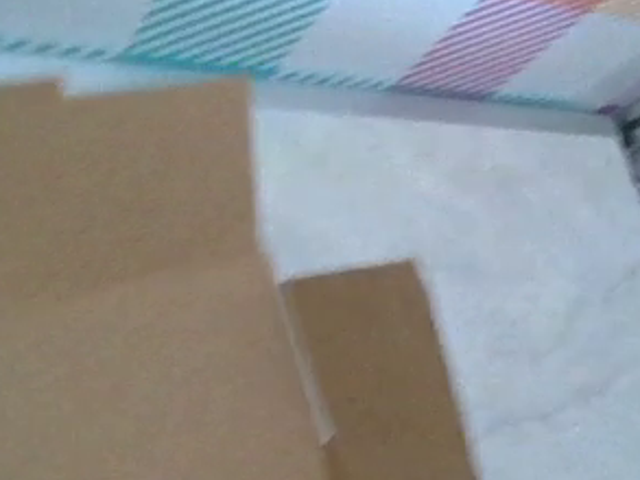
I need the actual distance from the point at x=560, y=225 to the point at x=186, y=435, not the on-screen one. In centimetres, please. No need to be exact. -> It's about 39 centimetres.
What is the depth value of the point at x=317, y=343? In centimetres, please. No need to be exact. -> Looks like 24 centimetres.
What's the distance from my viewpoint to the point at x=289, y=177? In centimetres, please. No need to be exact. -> 45 centimetres from the camera.
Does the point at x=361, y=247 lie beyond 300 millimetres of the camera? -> yes
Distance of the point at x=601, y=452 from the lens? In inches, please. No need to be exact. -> Somewhere near 19 inches.
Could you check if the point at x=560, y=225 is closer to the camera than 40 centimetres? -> no
